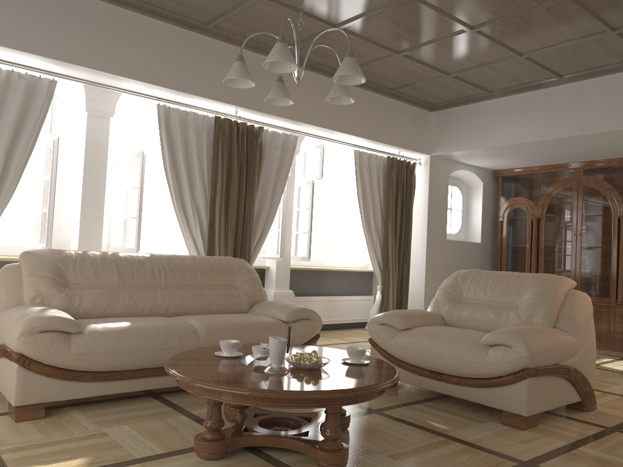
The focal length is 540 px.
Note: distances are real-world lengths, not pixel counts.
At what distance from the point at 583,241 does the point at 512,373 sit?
4.28 metres

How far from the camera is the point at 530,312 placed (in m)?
3.65

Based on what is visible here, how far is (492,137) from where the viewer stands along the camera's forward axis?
20.4ft

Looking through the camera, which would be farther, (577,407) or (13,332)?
(577,407)

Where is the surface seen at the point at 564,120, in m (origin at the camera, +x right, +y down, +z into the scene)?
(2.62, -1.17, 5.58)

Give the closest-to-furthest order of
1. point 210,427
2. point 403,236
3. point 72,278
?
1. point 210,427
2. point 72,278
3. point 403,236

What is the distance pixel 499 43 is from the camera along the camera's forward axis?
4753mm

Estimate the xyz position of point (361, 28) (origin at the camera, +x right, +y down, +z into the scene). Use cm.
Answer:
(42, -175, 461)

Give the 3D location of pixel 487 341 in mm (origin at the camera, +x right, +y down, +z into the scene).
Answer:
(1079, 662, 3305)

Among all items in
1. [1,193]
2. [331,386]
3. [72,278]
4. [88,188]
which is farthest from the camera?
[88,188]

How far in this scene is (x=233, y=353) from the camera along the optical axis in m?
2.89

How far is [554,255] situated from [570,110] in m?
2.20

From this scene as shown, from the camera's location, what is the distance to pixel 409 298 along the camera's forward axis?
6.99 m

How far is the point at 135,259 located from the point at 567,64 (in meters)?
4.33

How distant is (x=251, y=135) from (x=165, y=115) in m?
0.87

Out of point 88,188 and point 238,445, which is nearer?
point 238,445

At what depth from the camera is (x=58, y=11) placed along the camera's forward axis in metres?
4.03

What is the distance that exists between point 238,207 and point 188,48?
150 centimetres

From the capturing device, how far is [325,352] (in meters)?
3.09

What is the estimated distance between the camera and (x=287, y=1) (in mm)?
4184

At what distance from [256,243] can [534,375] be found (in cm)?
304

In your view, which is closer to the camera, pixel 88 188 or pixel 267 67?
pixel 267 67

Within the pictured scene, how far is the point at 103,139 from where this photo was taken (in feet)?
15.7
